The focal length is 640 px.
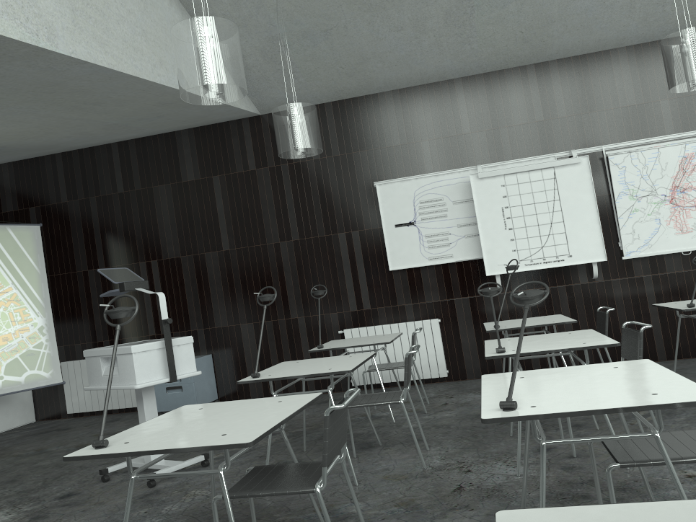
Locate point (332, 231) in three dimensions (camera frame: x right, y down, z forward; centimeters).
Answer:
(-18, -33, 717)

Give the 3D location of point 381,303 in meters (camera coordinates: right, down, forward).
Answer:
(0.37, 0.47, 7.04)

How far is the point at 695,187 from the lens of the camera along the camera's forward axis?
630cm

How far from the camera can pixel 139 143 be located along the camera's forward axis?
772 cm

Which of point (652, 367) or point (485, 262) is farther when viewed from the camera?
point (485, 262)

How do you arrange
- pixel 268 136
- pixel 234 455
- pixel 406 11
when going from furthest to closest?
pixel 268 136, pixel 406 11, pixel 234 455

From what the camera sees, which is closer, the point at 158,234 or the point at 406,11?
the point at 406,11

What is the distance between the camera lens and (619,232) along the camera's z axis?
6.46 m

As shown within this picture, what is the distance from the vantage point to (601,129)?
6.64m

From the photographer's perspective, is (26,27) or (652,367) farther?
(26,27)

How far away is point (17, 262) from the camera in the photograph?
6925mm

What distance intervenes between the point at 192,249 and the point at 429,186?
2852 mm

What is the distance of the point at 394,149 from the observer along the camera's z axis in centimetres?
708

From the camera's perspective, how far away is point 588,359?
348cm

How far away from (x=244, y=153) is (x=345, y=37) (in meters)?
1.91

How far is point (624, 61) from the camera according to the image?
6644 mm

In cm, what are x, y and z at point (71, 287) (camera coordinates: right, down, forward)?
(-338, 32, 783)

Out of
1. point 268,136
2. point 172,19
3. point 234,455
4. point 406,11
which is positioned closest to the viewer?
point 234,455

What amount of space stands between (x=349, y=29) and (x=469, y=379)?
379 centimetres

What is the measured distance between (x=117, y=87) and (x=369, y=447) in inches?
129

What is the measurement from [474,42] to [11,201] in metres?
5.91

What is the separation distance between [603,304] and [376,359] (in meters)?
2.43

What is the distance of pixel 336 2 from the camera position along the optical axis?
5820 mm
